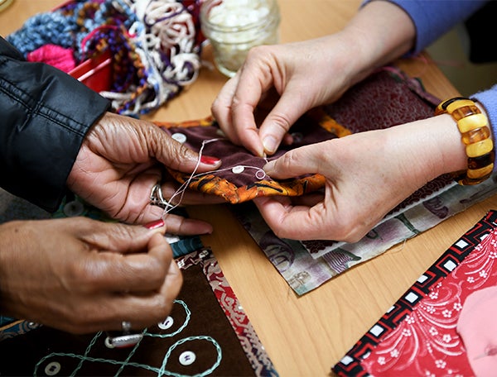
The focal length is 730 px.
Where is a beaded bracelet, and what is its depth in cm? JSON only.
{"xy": [471, 139], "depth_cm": 55.7}
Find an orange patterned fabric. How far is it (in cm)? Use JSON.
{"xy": [248, 161], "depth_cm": 59.8}
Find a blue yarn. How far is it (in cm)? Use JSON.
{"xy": [43, 32], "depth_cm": 69.9}
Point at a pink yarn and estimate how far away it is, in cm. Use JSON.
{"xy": [54, 57], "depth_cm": 68.3}
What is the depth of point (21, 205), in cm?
62.9
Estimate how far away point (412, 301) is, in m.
0.542
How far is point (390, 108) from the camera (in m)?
0.643
